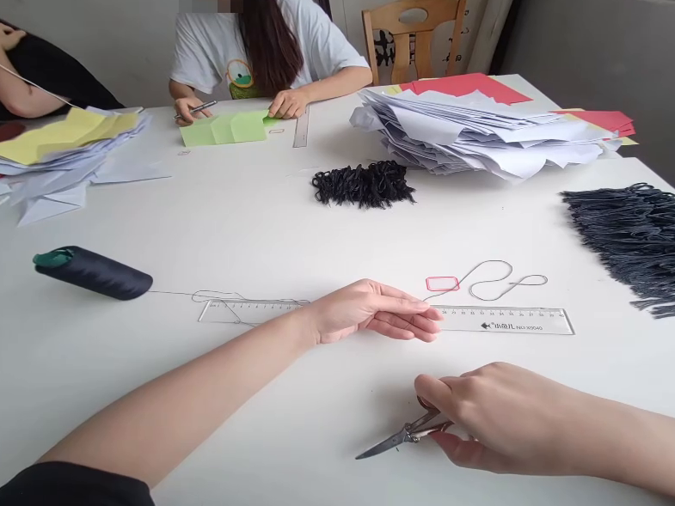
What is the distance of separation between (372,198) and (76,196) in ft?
2.07

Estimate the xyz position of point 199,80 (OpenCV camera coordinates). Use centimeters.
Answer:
(-44.1, -73.8, 93.2)

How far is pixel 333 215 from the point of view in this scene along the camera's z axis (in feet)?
1.44

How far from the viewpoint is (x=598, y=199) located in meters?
0.35

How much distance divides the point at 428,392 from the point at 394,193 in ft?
1.15

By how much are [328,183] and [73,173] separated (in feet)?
2.11

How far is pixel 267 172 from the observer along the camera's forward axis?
0.59 meters

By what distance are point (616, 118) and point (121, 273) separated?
0.96 metres

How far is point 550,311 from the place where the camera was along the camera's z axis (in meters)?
0.27

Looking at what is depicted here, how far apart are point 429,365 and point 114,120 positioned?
45.53 inches

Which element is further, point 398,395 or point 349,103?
point 349,103

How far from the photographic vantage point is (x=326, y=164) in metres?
0.57

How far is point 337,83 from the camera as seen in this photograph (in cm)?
79.8

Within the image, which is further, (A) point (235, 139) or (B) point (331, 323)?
(A) point (235, 139)

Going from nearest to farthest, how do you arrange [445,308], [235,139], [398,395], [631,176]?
[398,395] → [445,308] → [631,176] → [235,139]

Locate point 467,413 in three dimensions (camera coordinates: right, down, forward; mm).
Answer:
(87, 141, 171)

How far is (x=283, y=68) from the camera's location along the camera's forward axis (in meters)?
0.81

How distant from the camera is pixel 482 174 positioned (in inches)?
17.14

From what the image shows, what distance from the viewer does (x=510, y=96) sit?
64.3 cm

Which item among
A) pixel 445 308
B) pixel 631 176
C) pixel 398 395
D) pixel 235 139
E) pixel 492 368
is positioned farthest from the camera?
pixel 235 139

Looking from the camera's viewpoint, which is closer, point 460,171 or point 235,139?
point 460,171

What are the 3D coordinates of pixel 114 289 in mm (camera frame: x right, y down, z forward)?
(-281, 61, 373)

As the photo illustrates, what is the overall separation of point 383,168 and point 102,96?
51.60 inches
